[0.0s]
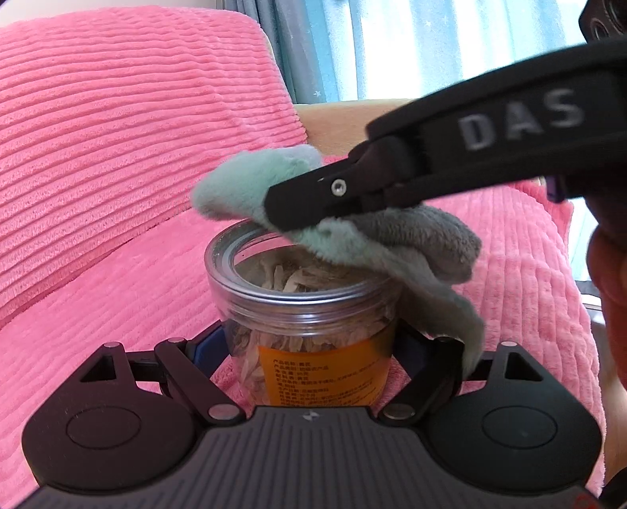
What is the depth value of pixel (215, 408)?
approx. 6.0 centimetres
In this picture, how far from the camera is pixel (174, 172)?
approx. 38.3 centimetres
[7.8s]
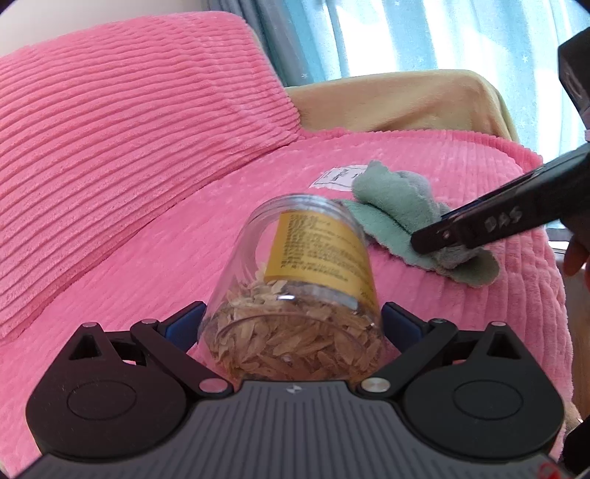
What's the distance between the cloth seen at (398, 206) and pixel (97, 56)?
approx. 47.9 centimetres
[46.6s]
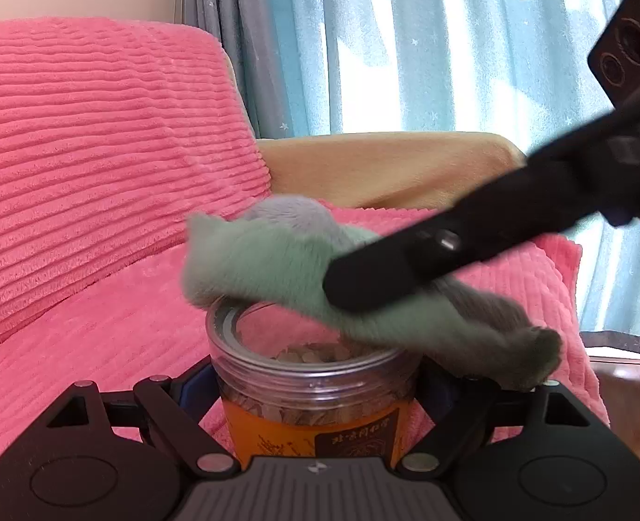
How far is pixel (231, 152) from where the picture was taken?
approx. 60.1 centimetres
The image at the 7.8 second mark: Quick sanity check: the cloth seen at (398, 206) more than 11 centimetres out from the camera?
yep
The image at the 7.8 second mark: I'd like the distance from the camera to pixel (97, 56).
approx. 27.4 centimetres
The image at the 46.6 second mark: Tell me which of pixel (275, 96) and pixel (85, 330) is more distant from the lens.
pixel (275, 96)
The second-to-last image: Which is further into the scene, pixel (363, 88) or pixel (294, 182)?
pixel (363, 88)
